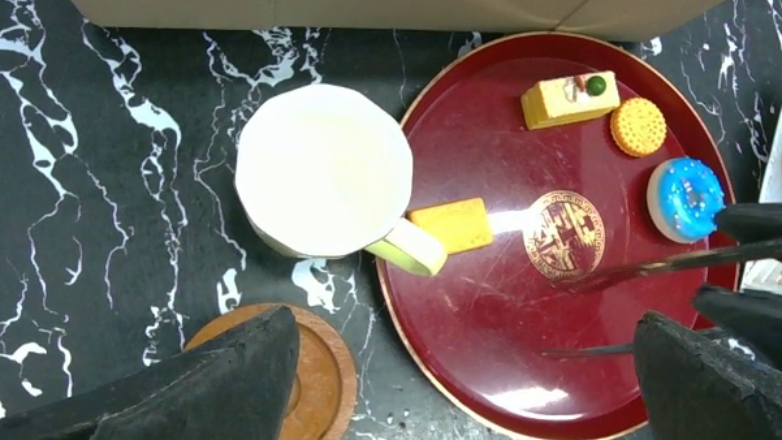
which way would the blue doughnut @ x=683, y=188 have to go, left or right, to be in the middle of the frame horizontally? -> left
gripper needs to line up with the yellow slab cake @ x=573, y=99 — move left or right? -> right
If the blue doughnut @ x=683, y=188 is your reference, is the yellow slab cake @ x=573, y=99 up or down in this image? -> up
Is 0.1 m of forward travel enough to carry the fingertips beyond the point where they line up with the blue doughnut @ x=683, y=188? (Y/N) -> N.
